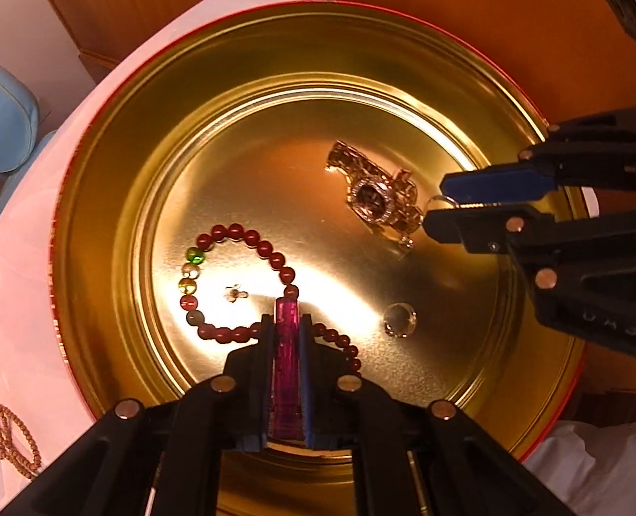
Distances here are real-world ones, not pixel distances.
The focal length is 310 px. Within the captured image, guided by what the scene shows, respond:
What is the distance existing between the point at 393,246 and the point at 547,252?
0.378 ft

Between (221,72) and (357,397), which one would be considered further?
(221,72)

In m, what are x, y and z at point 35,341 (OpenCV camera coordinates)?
(-0.207, 0.066, 0.149)

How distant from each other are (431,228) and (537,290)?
0.067 m

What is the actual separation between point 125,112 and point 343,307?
0.529 feet

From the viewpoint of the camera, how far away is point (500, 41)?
0.742ft

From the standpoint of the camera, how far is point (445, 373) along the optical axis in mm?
175

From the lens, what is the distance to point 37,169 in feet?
0.567

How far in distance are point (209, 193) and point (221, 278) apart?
2.13 inches

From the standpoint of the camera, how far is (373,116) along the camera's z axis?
206 millimetres

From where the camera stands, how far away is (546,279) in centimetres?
6.9

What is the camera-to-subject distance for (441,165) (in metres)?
0.205

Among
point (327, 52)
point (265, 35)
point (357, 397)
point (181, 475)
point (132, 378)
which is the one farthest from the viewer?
point (327, 52)

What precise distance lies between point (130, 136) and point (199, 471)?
0.158 metres

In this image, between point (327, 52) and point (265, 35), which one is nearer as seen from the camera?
point (265, 35)

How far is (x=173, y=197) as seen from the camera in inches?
6.91

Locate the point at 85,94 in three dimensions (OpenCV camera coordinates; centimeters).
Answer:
(-86.7, -62.7, 79.5)

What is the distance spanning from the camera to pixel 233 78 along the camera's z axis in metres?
0.170

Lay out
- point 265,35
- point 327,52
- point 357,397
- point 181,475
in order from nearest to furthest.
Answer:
point 181,475, point 357,397, point 265,35, point 327,52

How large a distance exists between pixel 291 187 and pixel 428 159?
102mm

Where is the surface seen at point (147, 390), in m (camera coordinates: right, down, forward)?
(-0.085, 0.069, 0.129)

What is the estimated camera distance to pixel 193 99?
0.162 metres

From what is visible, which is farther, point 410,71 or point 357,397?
point 410,71
